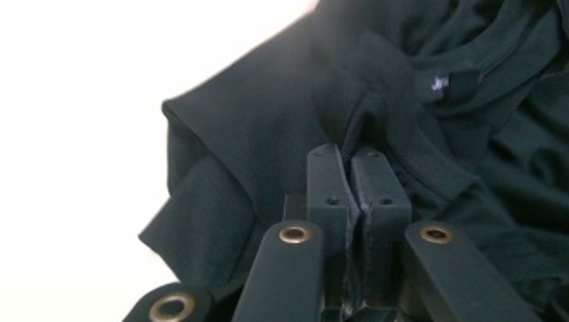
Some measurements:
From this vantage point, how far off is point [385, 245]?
8.0 centimetres.
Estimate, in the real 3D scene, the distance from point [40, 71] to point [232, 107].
11.1 centimetres.
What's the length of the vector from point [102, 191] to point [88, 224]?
1.6 centimetres.
